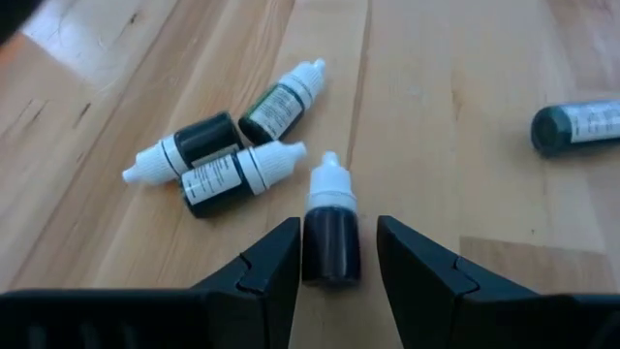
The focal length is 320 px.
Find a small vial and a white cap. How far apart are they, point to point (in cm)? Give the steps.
Small vial: at (269, 119), depth ~ 12.3 cm
White cap: at (330, 193), depth ~ 10.7 cm
Difference in the image plane ~ 3.6 cm
Depth difference = 12.3 - 10.7 = 1.6 cm
Straight-line distance = sqrt(difference in the image plane**2 + depth difference**2) = sqrt(3.6**2 + 1.6**2) = 3.9 cm
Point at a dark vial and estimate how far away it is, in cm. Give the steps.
Location: (577, 126)
Edge pixels: (573, 104), (579, 149)
Size in pixels = sqrt((579 - 573)**2 + (149 - 104)**2) = 45 px
Real size ~ 1.6 cm
Depth = focal length * real size / size in pixels = 320 * 1.6 / 45 = 11.4 cm
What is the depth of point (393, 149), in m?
0.131
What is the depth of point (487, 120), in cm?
13.3
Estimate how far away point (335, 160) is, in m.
0.124
